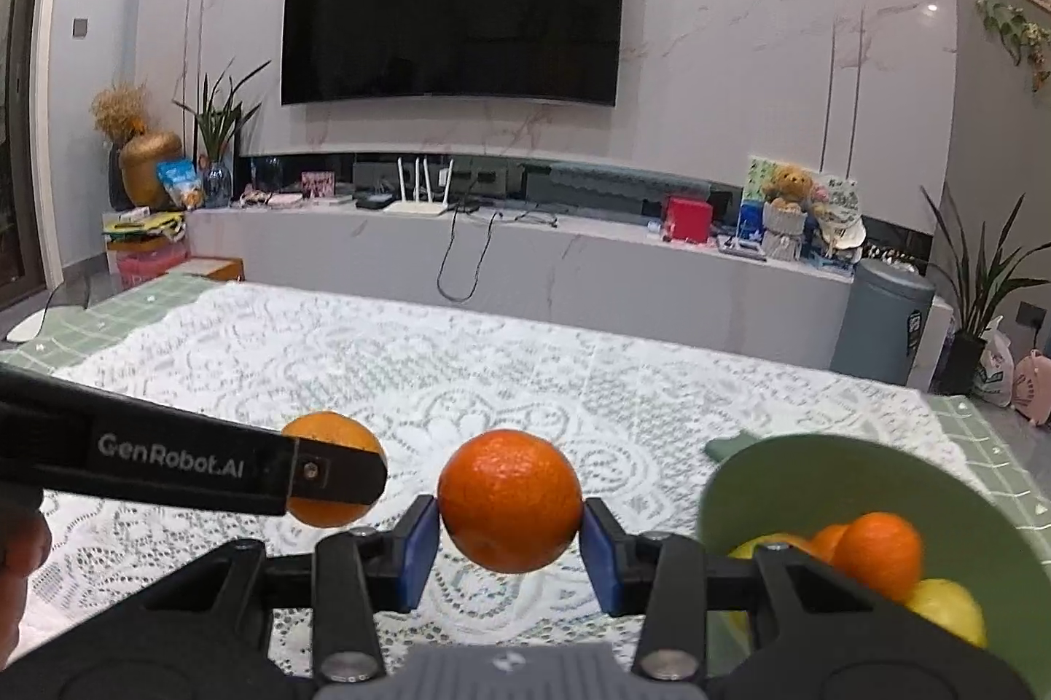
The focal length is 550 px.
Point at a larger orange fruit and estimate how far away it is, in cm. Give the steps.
Pixel: (509, 492)
Edges: (478, 436), (543, 565)
Size in pixels = √((543 − 478)² + (565 − 436)²) = 144 px
Physical size ≈ 3.7 cm
Depth = focal length × physical size / size in pixels = 550 × 3.7 / 144 = 14.1 cm
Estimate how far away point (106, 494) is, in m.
0.08
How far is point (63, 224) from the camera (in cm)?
195.3
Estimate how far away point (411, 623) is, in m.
0.25
